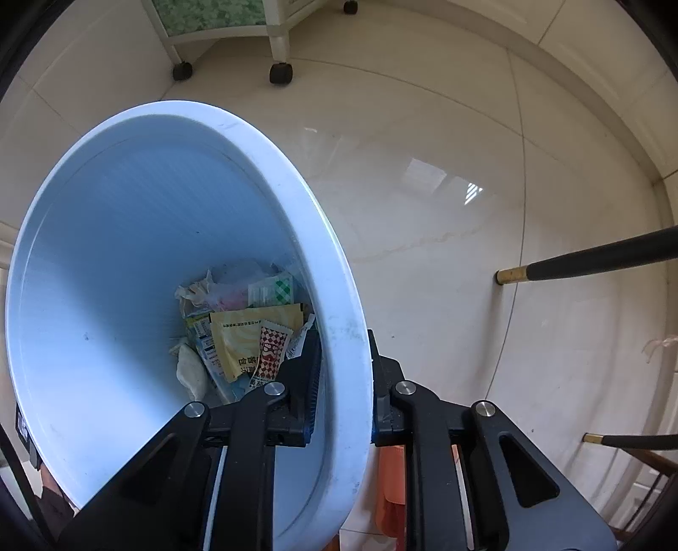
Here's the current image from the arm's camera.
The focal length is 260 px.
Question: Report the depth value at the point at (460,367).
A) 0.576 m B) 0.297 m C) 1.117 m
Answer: B

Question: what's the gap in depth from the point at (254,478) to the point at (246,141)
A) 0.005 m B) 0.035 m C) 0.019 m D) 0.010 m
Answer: B

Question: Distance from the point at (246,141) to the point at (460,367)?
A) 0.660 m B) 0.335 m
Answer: B

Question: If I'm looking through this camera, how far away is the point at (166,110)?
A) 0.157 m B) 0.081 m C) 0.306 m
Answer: B

